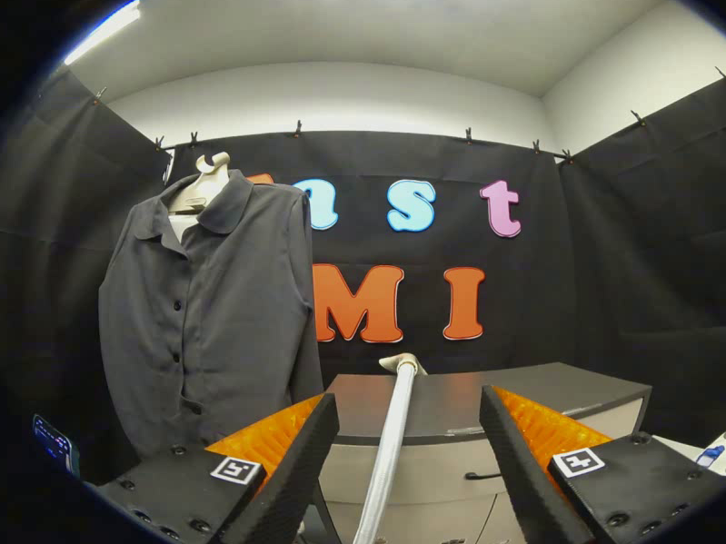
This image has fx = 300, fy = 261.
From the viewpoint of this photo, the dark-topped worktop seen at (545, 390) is 41.5 centimetres away.
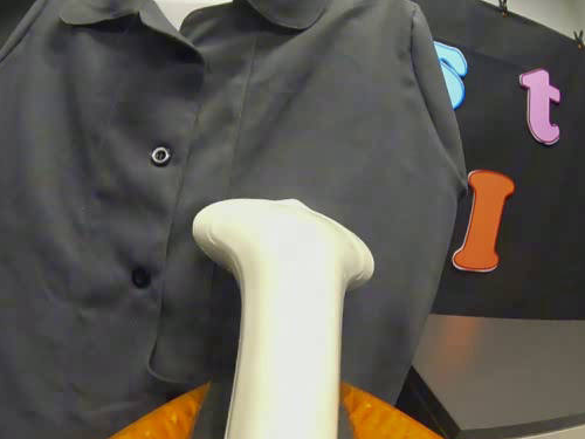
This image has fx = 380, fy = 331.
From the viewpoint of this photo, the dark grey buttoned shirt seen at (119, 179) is 26.8 centimetres away.
